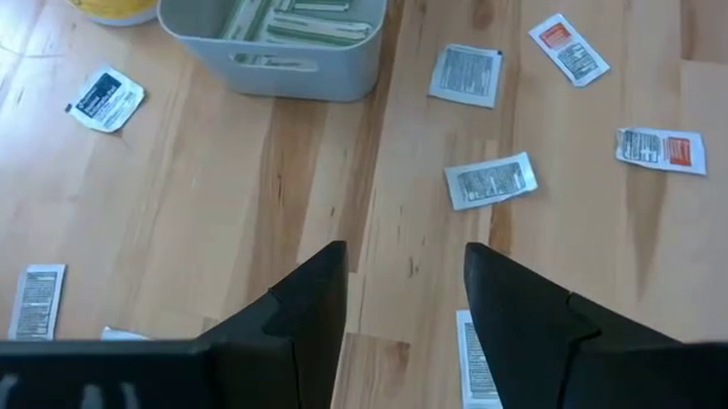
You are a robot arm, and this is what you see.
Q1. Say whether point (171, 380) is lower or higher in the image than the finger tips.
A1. Lower

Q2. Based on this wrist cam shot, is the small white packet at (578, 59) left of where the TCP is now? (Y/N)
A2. N

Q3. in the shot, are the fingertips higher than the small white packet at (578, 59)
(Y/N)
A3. N

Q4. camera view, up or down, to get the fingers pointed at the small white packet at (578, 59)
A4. Up

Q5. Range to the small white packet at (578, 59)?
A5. 0.303 m

